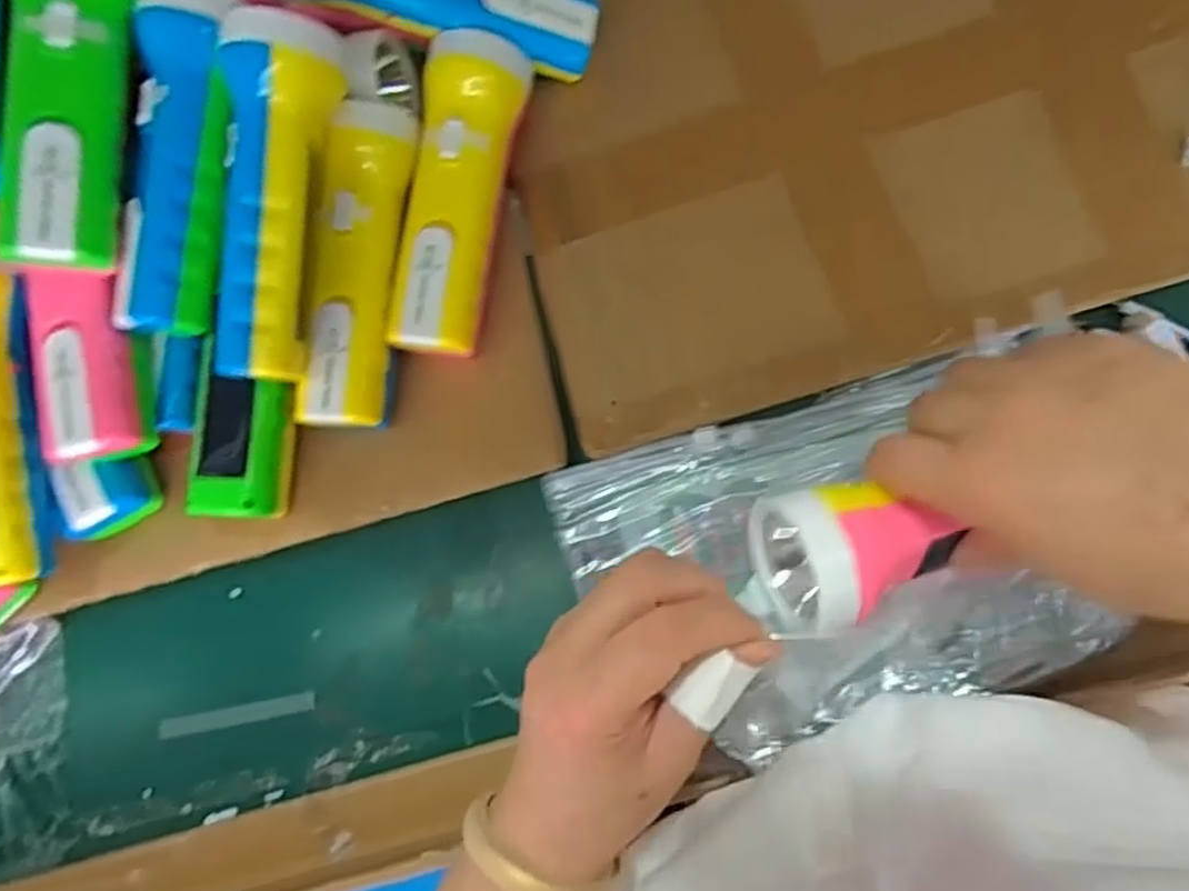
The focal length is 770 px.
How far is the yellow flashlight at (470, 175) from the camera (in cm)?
40.6
